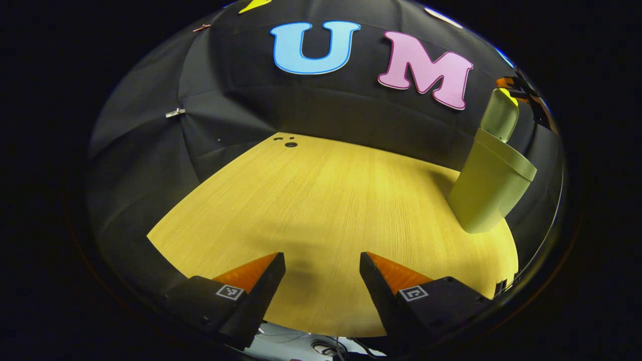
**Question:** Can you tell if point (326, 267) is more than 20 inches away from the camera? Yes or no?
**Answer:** No

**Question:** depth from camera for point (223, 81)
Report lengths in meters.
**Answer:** 0.472 meters

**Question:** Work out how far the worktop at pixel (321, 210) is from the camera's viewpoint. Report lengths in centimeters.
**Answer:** 35.1 centimeters

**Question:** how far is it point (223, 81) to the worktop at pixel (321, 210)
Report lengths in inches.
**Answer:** 29.2 inches

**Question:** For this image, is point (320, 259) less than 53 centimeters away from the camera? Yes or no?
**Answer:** Yes

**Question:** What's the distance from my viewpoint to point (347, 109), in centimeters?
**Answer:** 53.0 centimeters

